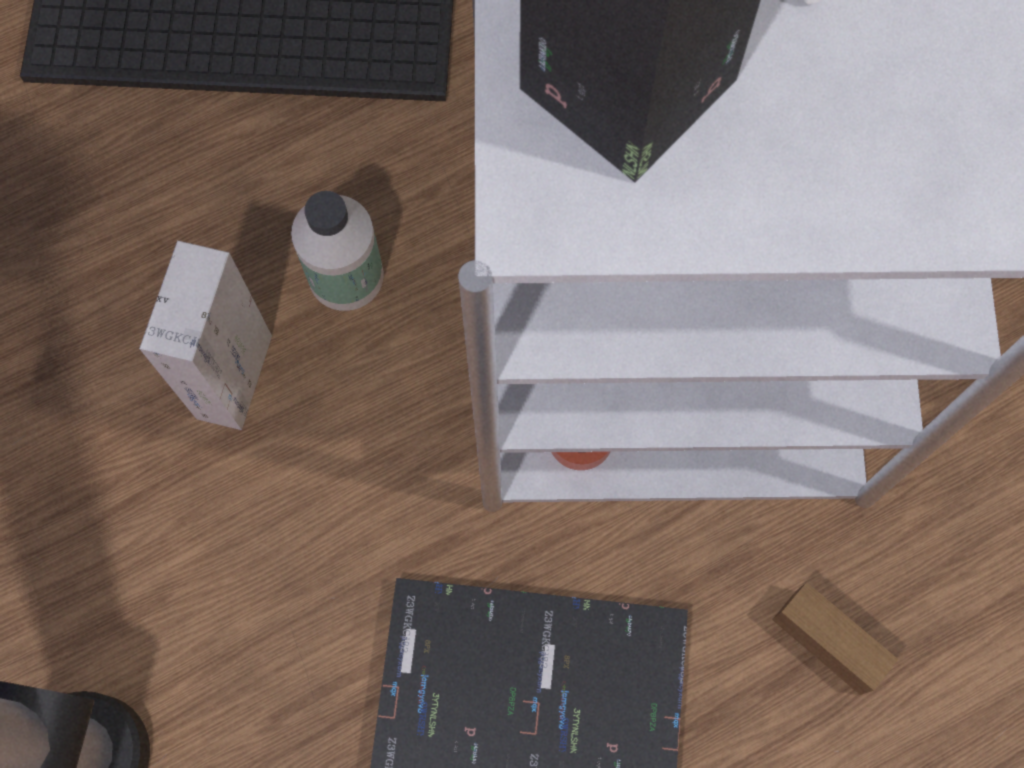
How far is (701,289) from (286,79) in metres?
0.52

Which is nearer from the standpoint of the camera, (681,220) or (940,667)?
(681,220)

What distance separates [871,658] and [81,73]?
30.87 inches

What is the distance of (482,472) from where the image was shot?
0.91m

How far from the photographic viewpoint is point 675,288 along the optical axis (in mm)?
749

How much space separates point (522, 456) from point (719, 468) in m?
0.15

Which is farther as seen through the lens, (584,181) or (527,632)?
(527,632)

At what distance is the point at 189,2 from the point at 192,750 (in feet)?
2.02

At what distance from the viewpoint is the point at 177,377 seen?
0.93 m

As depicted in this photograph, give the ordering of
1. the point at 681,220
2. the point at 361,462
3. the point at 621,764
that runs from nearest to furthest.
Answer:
the point at 681,220, the point at 621,764, the point at 361,462

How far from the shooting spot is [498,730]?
95.3 cm

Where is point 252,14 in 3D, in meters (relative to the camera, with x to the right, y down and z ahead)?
(-0.220, -0.313, 1.136)

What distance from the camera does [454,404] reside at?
1.05 metres

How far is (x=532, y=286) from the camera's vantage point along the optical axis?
29.51 inches

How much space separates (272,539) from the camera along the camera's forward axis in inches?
39.97

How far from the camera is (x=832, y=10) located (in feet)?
2.08

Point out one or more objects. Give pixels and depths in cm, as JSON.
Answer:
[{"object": "block", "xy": [835, 639], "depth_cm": 95.2}]

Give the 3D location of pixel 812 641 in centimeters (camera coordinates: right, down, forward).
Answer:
(21.5, 18.4, 95.9)
